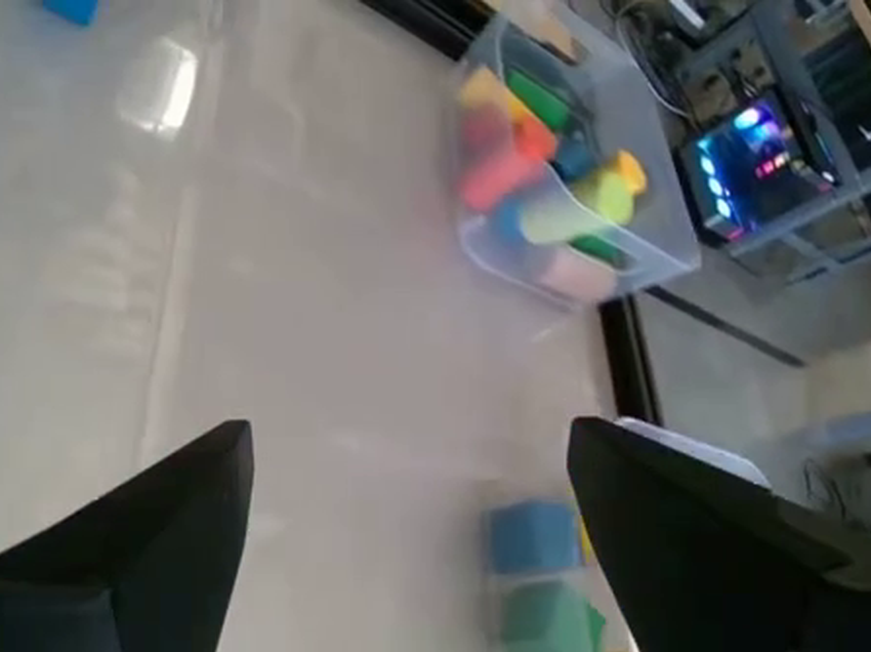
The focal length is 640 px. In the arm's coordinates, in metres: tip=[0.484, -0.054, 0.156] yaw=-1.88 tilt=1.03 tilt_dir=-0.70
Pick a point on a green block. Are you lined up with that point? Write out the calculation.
Green block: at (553, 623)
Going straight down, the gripper lands at: (136, 602)
Offset right in the picture ≈ 0.175 m
Offset up in the picture ≈ 0.003 m
Picture right, in the arm's axes = (cos(yaw), sin(yaw)) = (cos(-1.88), sin(-1.88)) = (-0.304, -0.953)
Picture up, in the arm's axes = (-sin(yaw), cos(yaw)) = (0.953, -0.304)
Move = offset right × picture right + offset up × picture up = 0.175 × (-0.304, -0.953) + 0.003 × (0.953, -0.304) = (-0.050, -0.168) m
New position = tip + move = (0.484, -0.054) + (-0.050, -0.168) = (0.434, -0.222) m
Distance to move = √((-0.050)² + (-0.168)²) = 0.175 m
Lined up (within 0.02 m)? 0.175 ≥ 0.02, so no
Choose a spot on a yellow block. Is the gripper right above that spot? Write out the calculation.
Yellow block: at (485, 90)
Going straight down, the gripper lands at: (136, 602)
Offset right in the picture ≈ 0.157 m
Offset up in the picture ≈ 0.327 m
Picture right, in the arm's axes = (cos(yaw), sin(yaw)) = (cos(-1.88), sin(-1.88)) = (-0.304, -0.953)
Picture up, in the arm's axes = (-sin(yaw), cos(yaw)) = (0.953, -0.304)
Move = offset right × picture right + offset up × picture up = 0.157 × (-0.304, -0.953) + 0.327 × (0.953, -0.304) = (0.264, -0.249) m
New position = tip + move = (0.484, -0.054) + (0.264, -0.249) = (0.748, -0.303) m
Distance to move = √(0.264² + (-0.249)²) = 0.363 m
Lined up (within 0.02 m)? 0.363 ≥ 0.02, so no
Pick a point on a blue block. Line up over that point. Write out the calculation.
Blue block: at (536, 545)
Going straight down, the gripper lands at: (136, 602)
Offset right in the picture ≈ 0.172 m
Offset up in the picture ≈ 0.038 m
Picture right, in the arm's axes = (cos(yaw), sin(yaw)) = (cos(-1.88), sin(-1.88)) = (-0.304, -0.953)
Picture up, in the arm's axes = (-sin(yaw), cos(yaw)) = (0.953, -0.304)
Move = offset right × picture right + offset up × picture up = 0.172 × (-0.304, -0.953) + 0.038 × (0.953, -0.304) = (-0.016, -0.175) m
New position = tip + move = (0.484, -0.054) + (-0.016, -0.175) = (0.468, -0.229) m
Distance to move = √((-0.016)² + (-0.175)²) = 0.176 m
Already lined up (within 0.02 m)? 0.176 ≥ 0.02, so no
